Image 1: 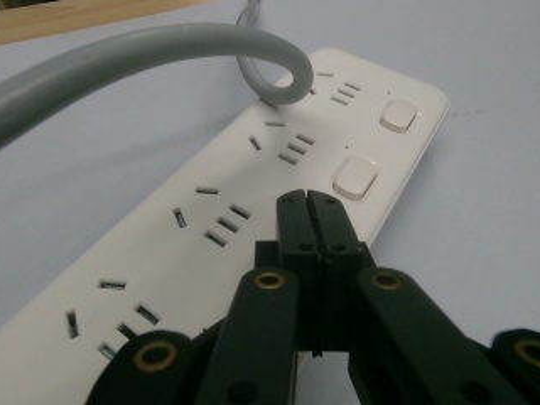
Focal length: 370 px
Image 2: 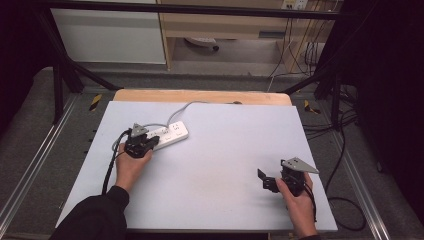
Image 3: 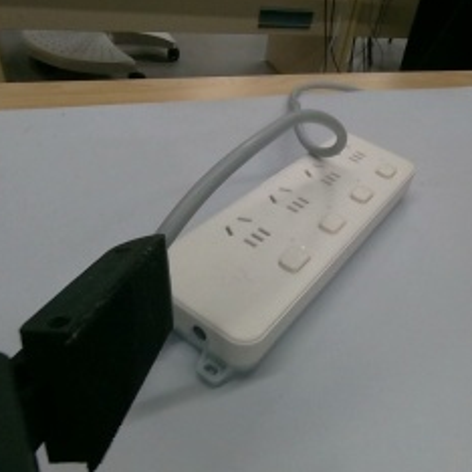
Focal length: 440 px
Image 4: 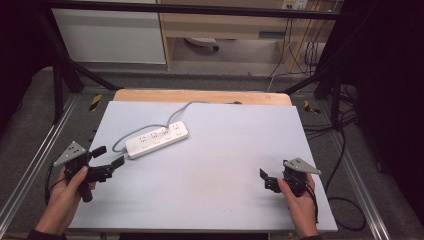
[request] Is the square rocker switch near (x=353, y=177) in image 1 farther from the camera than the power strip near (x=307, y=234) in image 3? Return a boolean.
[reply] false
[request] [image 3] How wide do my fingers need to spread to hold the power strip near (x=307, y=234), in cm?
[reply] 7.3
